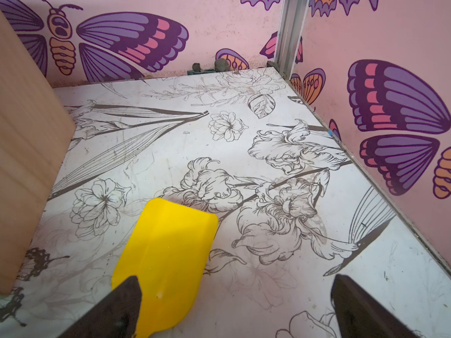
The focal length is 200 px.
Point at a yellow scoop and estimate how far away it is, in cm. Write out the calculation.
Pixel: (169, 244)
Opposite edges: (115, 267), (197, 292)
Size in the image = √((197 − 115)² + (292 − 267)²) = 86 px
Actual size ≈ 6.6 cm
Distance from the camera = focal length × actual size ÷ size in the image = 200 × 6.6 ÷ 86 = 15.3 cm
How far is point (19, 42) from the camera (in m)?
0.20
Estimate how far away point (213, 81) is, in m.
0.37
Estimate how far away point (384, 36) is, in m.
0.25
